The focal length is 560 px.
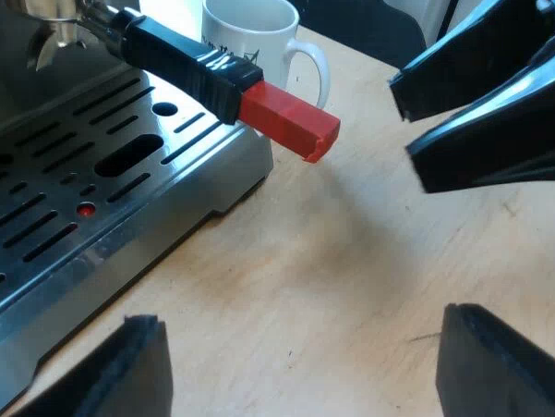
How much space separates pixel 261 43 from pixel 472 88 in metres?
0.237

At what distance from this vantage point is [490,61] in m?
0.251

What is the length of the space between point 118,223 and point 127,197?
0.073 feet

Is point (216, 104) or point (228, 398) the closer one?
point (216, 104)

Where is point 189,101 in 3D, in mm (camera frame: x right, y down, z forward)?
(-67, -82, 434)

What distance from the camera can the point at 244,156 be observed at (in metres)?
0.414

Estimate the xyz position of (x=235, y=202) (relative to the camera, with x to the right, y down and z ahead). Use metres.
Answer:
(-0.034, -0.005, 0.445)

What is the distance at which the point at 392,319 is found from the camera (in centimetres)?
38.6

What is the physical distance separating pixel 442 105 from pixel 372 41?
0.813 m

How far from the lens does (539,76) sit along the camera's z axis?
0.515 ft

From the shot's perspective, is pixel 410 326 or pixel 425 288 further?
pixel 425 288

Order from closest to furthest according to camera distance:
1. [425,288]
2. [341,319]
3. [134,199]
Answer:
1. [134,199]
2. [341,319]
3. [425,288]

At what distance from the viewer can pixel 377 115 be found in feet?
1.874

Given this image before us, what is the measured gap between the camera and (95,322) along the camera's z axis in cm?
34.8

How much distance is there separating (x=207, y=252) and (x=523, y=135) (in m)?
0.278

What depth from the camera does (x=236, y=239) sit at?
41.8 centimetres

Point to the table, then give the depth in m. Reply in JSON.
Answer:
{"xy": [354, 269], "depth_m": 0.414}

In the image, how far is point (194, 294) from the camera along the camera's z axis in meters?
0.375
